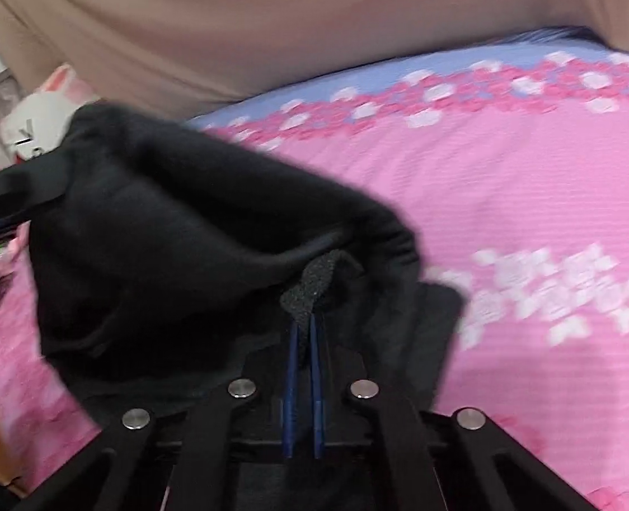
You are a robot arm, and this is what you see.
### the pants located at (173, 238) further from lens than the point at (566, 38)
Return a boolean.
False

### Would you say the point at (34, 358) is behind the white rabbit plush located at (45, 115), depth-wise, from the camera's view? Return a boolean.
False

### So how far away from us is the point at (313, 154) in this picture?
About 34.3 centimeters

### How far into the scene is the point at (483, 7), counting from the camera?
About 31.4 centimeters

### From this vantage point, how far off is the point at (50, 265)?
About 11.6 centimeters

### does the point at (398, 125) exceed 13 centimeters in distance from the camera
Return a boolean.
True

